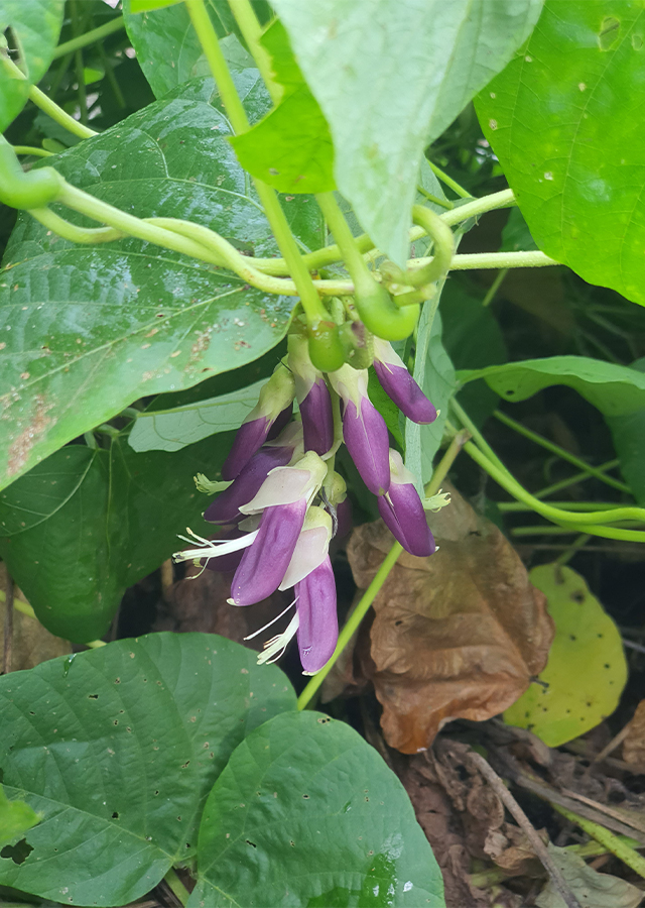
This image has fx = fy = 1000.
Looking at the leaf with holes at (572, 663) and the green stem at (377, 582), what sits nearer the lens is the green stem.
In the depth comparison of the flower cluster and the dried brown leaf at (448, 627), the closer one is the flower cluster.
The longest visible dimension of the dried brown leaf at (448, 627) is three inches.
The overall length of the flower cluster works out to three inches.
